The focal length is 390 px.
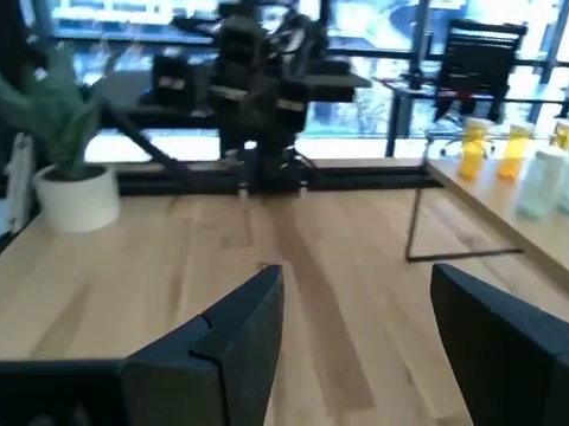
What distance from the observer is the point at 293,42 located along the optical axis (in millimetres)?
542

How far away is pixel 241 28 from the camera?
0.46 meters

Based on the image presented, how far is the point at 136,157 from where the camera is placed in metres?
0.83

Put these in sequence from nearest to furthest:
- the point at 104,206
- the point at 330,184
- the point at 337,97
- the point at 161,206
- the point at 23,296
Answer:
1. the point at 23,296
2. the point at 104,206
3. the point at 161,206
4. the point at 330,184
5. the point at 337,97

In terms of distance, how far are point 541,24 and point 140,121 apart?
4081 mm

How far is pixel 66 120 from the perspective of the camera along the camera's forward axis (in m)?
0.54

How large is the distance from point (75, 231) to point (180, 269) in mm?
187

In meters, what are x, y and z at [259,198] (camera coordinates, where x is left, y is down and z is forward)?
(0.043, -0.027, 0.697)

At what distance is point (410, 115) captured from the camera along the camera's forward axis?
3.38 m

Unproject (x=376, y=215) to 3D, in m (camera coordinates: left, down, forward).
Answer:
(-0.157, 0.005, 0.641)

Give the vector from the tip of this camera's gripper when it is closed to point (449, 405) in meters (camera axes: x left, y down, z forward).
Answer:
(-0.122, 0.150, 0.213)

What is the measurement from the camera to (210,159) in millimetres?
840

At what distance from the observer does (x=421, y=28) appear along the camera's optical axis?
3.43 metres

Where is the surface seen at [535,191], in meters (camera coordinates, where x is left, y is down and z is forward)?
(-0.218, -0.019, 0.311)

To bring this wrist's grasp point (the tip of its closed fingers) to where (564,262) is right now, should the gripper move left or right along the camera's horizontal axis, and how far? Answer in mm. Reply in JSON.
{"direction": "right", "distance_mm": 183}

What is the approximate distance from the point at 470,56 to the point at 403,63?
1.51 meters

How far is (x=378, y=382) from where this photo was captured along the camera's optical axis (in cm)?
34.3

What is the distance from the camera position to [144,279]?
1.579 feet

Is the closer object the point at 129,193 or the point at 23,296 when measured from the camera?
the point at 23,296

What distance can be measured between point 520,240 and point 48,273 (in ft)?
1.69

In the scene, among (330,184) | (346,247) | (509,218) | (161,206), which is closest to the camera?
(509,218)

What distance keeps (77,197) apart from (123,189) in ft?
0.44

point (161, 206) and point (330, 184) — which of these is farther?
point (330, 184)

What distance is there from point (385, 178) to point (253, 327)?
72.1cm

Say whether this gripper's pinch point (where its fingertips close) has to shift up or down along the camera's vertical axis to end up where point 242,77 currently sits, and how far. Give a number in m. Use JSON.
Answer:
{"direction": "up", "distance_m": 0.183}

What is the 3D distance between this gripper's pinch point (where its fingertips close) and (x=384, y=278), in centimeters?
39.7

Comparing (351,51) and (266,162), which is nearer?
(266,162)
